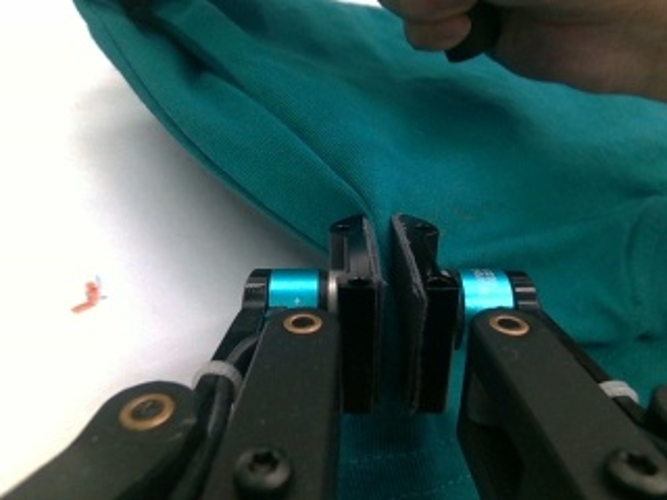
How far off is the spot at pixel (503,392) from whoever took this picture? 6.3 cm
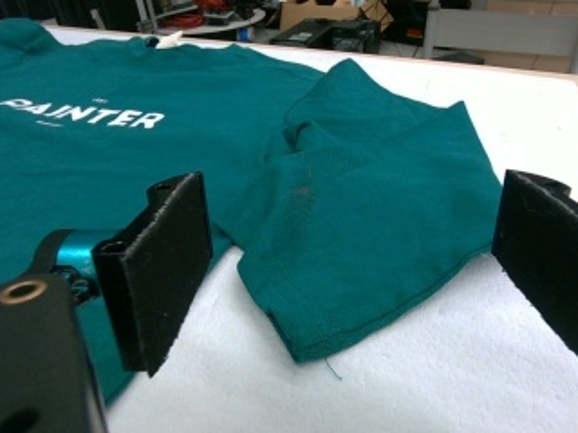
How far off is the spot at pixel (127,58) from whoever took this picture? 40.0 cm
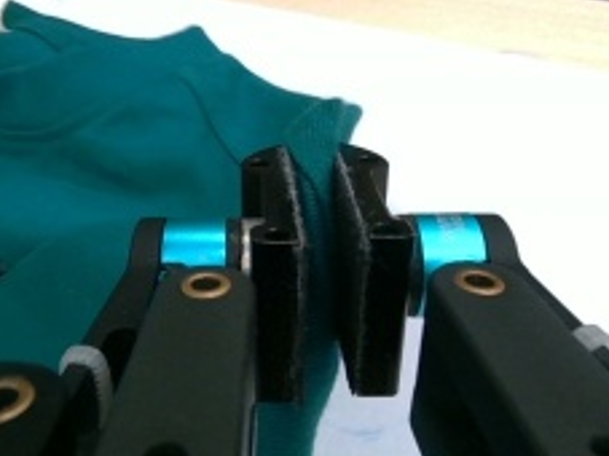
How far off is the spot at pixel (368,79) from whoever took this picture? 30.7 cm
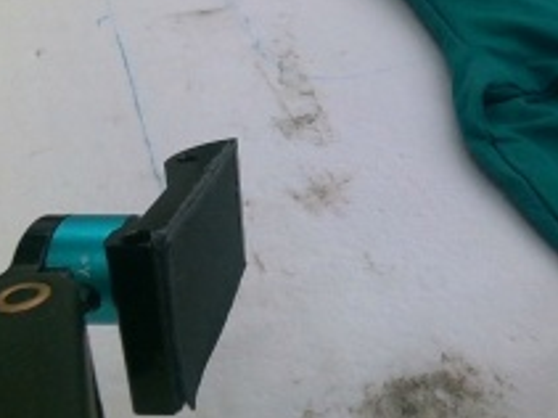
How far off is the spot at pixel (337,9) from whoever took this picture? 26.4 cm
